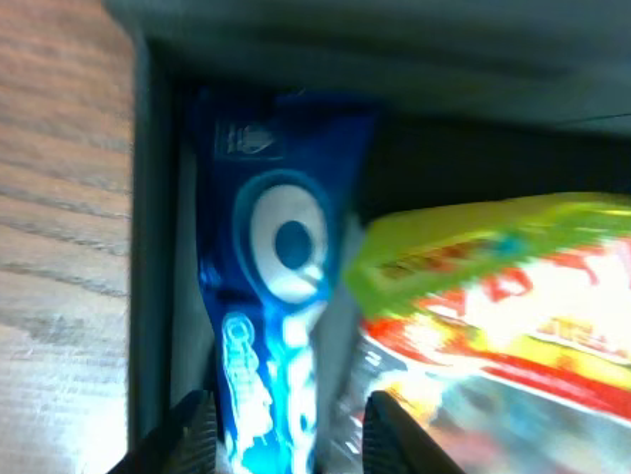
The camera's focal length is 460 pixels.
the blue Oreo pack at pixel x=280, y=143 distance from lens (centimetres): 13
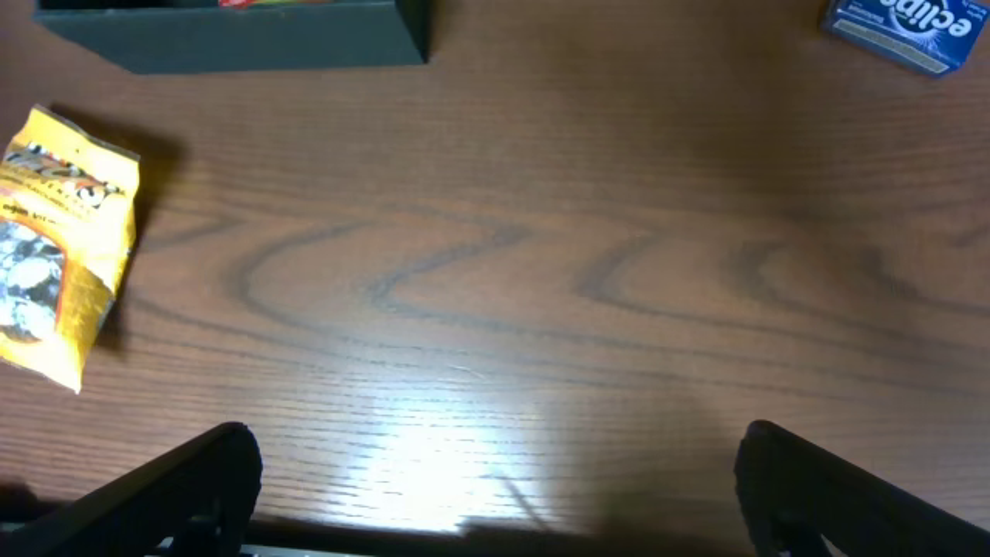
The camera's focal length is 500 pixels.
the yellow packet at pixel x=67, y=172 distance from lens (centimetres): 31
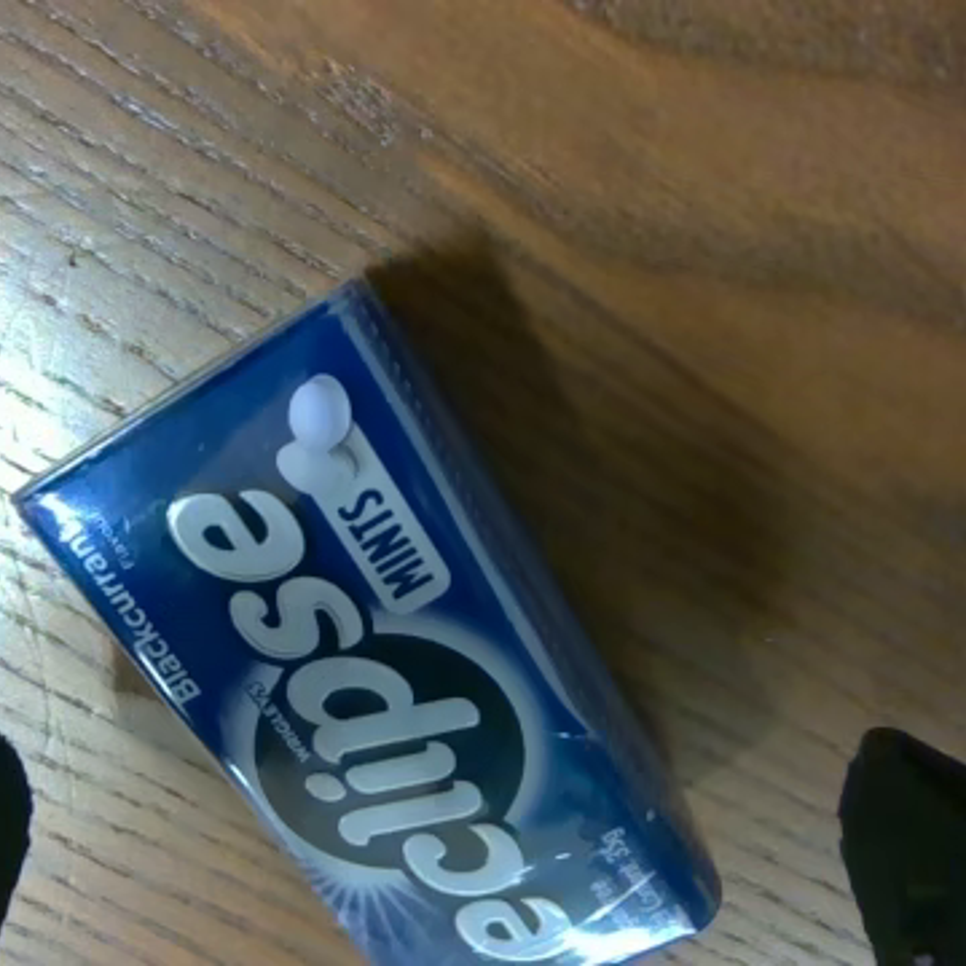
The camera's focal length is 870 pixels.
the blue wrapper at pixel x=307, y=572 distance from lens (centimetres): 8
